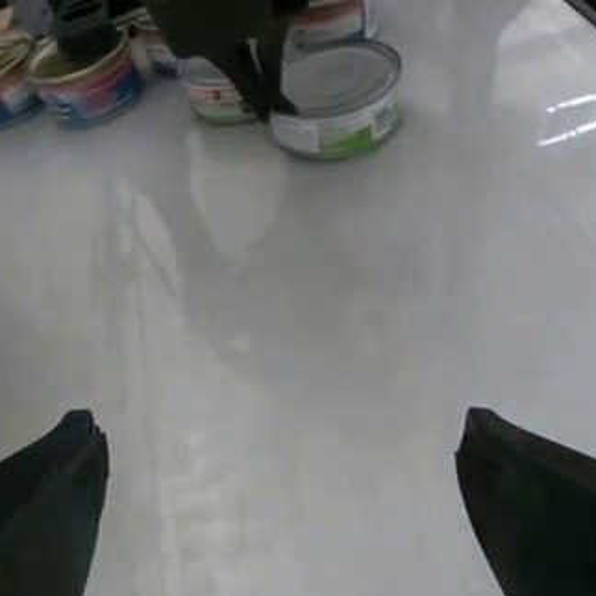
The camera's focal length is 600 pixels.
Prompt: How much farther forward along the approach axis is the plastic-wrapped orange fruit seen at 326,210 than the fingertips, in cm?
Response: I don't see a plastic-wrapped orange fruit.

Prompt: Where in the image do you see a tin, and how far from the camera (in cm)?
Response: 341,93, 36.0 cm

